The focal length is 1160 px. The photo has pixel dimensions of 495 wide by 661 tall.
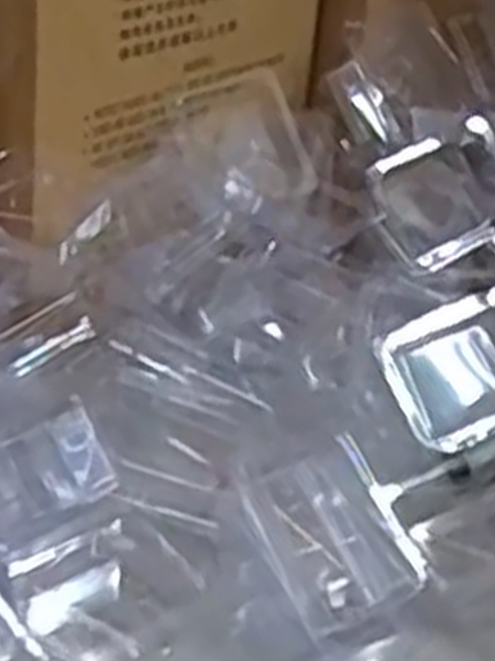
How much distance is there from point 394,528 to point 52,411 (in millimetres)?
179

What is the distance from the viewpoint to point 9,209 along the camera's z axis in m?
0.651

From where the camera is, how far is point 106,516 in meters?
0.564

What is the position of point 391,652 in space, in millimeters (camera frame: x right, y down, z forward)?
(60, 137, 539)

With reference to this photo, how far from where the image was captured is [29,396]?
0.608m

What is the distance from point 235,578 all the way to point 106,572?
6.1cm

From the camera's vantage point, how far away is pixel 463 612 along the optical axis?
568mm

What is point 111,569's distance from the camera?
0.557 meters

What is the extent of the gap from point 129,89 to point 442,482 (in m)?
0.289

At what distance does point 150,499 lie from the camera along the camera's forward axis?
57.5 centimetres

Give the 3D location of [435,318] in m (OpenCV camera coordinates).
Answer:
(0.104, -0.008, 0.670)

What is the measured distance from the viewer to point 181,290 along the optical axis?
0.669 m

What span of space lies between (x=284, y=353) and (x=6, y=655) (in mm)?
242

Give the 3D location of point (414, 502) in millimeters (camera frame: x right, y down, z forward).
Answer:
(83, 85, 621)

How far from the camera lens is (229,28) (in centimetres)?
75.8

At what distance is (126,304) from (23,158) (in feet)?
0.333

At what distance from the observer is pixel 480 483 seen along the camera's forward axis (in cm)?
63.3
